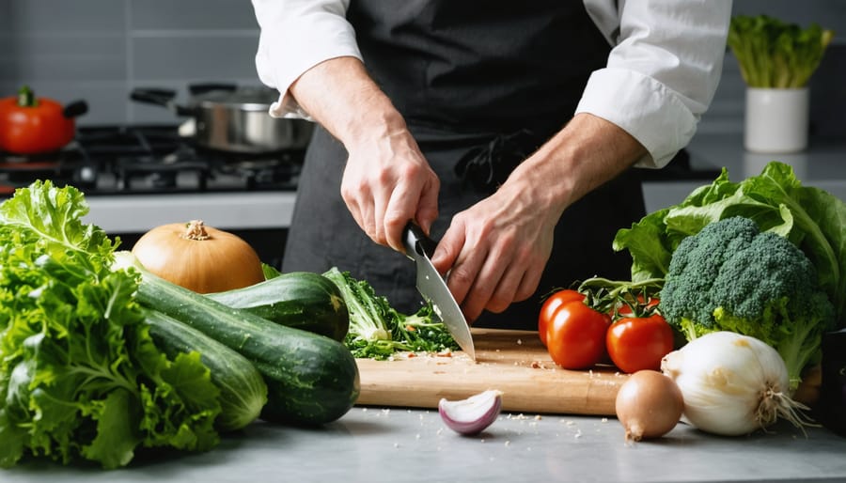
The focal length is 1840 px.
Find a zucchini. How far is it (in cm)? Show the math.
Pixel: (269, 348)
Edge pixels: (117, 263), (352, 404)
Apparent size = sqrt((352 - 117)^2 + (404 - 263)^2) = 274 px
Real size ≈ 23.0 cm
Depth = focal length * real size / apparent size = 1840 * 23.0 / 274 = 154.5 cm
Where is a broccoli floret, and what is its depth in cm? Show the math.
Pixel: (747, 291)
Edge pixels: (672, 256), (830, 329)
Apparent size = sqrt((830 - 672)^2 + (329 - 256)^2) = 174 px
Real size ≈ 15.4 cm
Depth = focal length * real size / apparent size = 1840 * 15.4 / 174 = 162.9 cm
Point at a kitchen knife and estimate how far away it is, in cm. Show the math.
Pixel: (436, 287)
Edge pixels: (406, 225), (474, 360)
Apparent size = sqrt((474 - 406)^2 + (360 - 225)^2) = 151 px
Real size ≈ 14.0 cm
Depth = focal length * real size / apparent size = 1840 * 14.0 / 151 = 170.6 cm
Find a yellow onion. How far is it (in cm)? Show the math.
Pixel: (198, 257)
Edge pixels: (135, 244), (263, 272)
Apparent size = sqrt((263 - 135)^2 + (272 - 244)^2) = 131 px
Real size ≈ 12.5 cm
Depth = focal length * real size / apparent size = 1840 * 12.5 / 131 = 175.6 cm
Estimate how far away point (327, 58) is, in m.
1.918
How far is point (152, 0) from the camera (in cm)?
313.0
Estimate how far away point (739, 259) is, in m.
1.627
